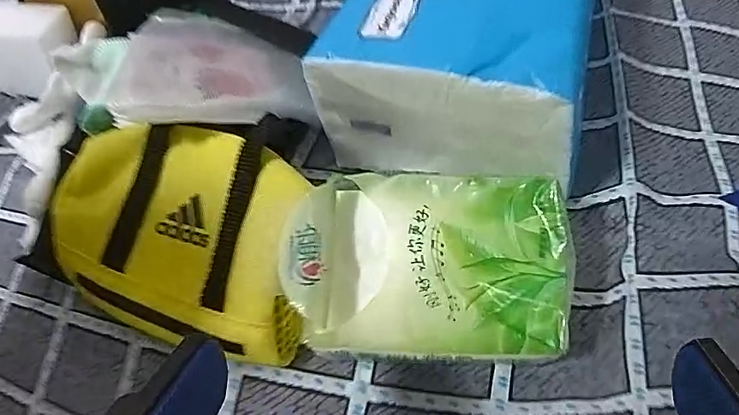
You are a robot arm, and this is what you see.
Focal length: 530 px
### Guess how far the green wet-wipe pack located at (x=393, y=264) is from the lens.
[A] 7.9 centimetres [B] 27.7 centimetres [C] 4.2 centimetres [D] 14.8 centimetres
[D]

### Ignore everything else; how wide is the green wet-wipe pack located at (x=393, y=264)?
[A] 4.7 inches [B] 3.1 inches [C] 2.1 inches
[C]

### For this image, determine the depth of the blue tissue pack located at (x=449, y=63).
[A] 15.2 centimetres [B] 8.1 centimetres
[A]

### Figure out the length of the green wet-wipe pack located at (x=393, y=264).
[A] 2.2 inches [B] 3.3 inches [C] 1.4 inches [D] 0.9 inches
[B]

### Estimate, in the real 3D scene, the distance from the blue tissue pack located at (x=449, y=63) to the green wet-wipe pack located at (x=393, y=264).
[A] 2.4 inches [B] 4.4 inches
[A]

